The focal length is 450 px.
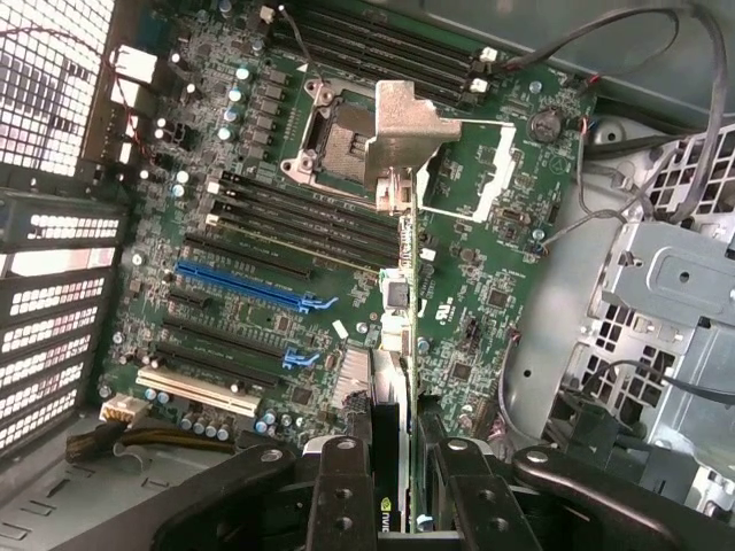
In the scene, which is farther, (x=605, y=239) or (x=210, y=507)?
(x=605, y=239)

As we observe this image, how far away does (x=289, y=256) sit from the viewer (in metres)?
0.32

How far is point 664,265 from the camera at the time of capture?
242mm

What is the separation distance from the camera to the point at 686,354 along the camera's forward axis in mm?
250

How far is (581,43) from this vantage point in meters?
0.27

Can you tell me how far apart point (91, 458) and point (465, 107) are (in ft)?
1.09

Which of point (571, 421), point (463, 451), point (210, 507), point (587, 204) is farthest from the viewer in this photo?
point (587, 204)

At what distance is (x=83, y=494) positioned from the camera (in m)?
0.25

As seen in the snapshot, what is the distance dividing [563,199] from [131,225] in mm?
304

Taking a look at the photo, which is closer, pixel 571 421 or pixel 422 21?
pixel 571 421

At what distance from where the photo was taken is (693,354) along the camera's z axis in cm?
25.0

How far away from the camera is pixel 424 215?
317 mm

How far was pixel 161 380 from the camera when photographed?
31.3 cm

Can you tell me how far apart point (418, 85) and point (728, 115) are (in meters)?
0.20

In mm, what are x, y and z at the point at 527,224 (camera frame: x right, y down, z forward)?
(114, -40, 317)

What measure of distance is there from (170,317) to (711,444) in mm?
344

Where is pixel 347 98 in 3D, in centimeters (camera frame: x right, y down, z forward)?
(-1.3, -12.4, 30.6)

